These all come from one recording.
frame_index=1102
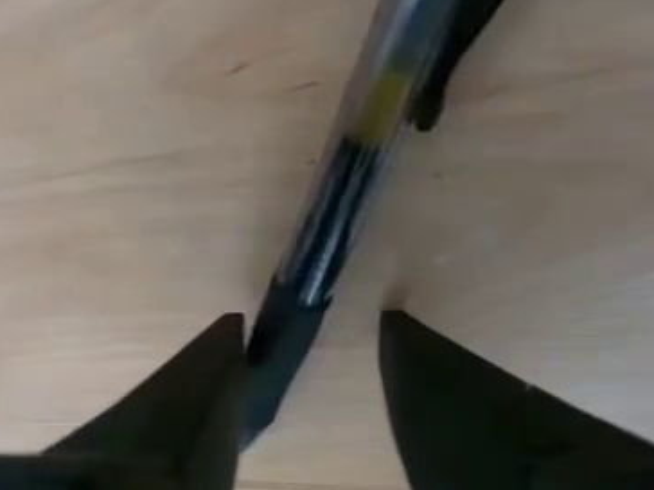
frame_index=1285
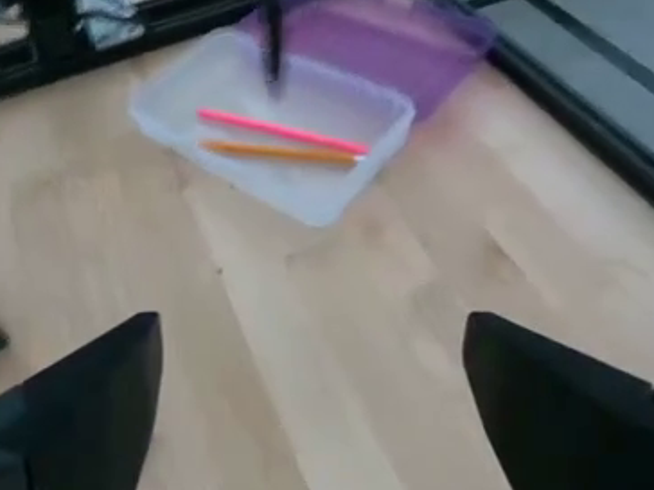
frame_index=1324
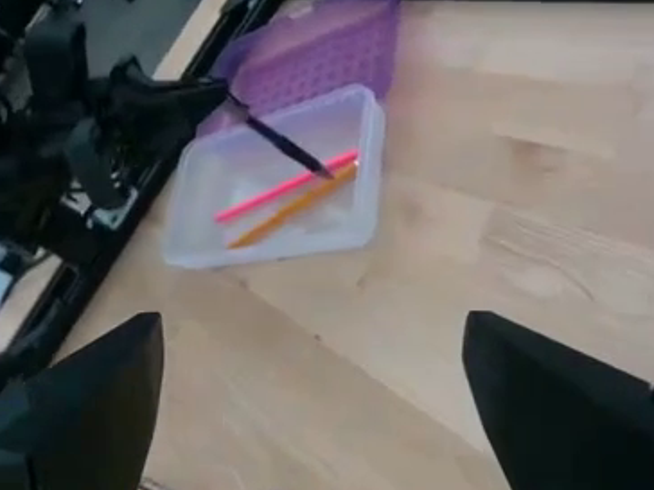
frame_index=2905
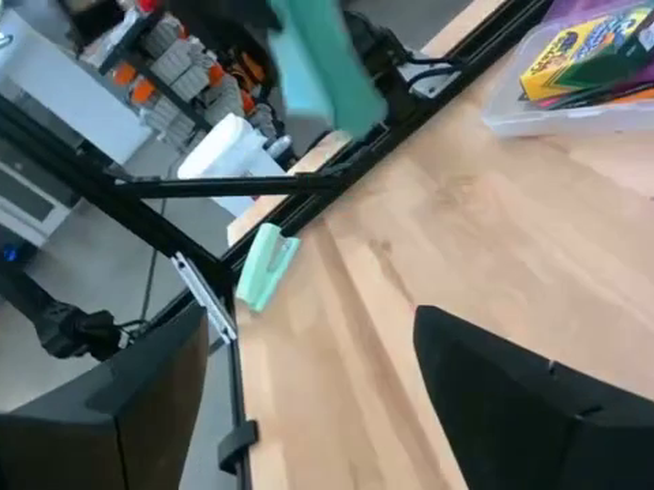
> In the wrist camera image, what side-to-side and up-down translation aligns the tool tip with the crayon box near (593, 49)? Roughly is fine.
11 inches right, 3 inches up
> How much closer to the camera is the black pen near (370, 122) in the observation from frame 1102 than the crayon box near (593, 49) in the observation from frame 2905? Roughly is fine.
12 inches
